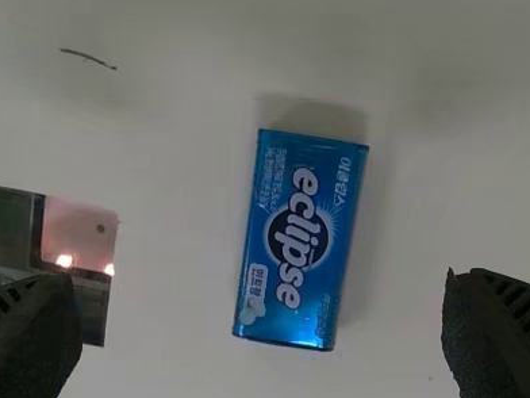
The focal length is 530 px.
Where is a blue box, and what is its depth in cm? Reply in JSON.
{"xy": [306, 176], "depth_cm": 19.0}
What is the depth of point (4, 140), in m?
0.216
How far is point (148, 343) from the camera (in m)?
0.231
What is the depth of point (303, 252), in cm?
19.5
